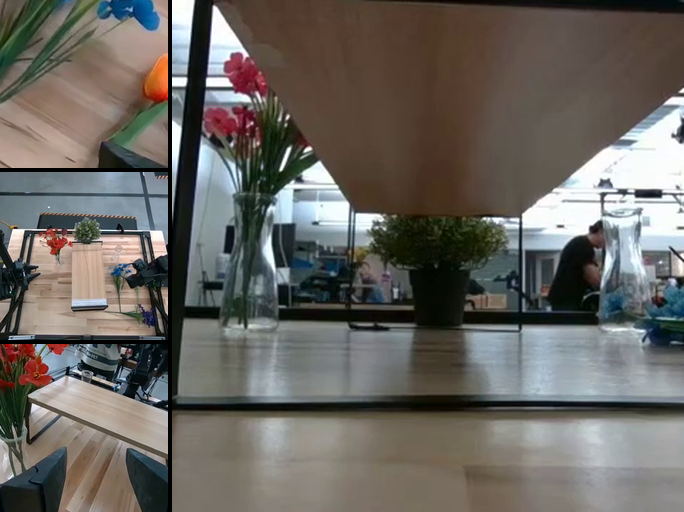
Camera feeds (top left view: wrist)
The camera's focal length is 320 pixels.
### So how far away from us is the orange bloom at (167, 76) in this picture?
Estimated at 27.5 cm.

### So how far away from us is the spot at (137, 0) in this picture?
Estimated at 25.8 cm.

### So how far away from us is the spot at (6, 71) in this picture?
Estimated at 29.3 cm.

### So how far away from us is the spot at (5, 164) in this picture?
Estimated at 30.1 cm.

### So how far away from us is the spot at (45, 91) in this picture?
Estimated at 29.8 cm.

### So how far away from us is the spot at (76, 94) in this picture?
Estimated at 30.0 cm.

